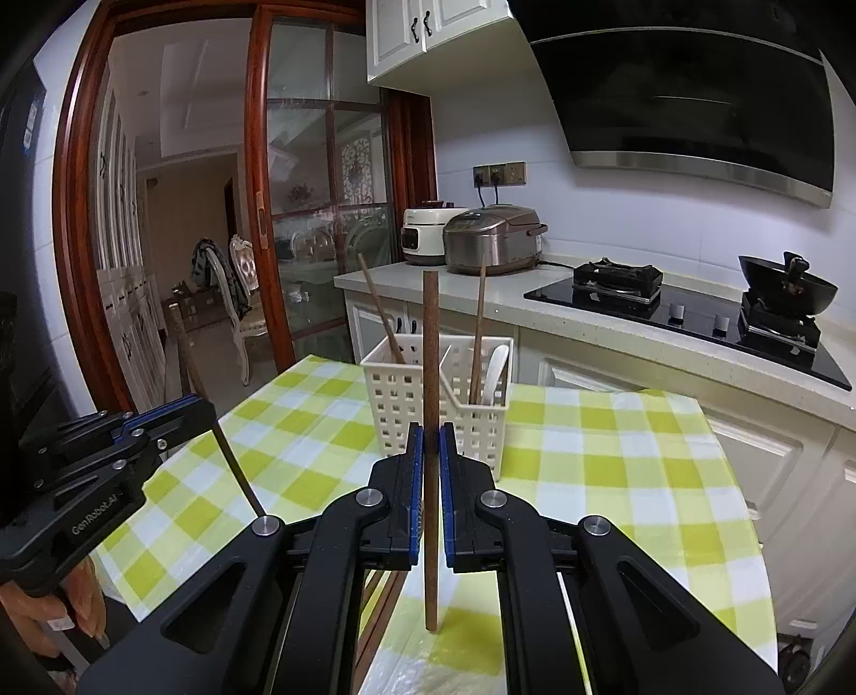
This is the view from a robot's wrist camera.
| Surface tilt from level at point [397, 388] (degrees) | 88 |
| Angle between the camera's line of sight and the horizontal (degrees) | 22 |
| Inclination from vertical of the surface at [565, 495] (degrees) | 90 |
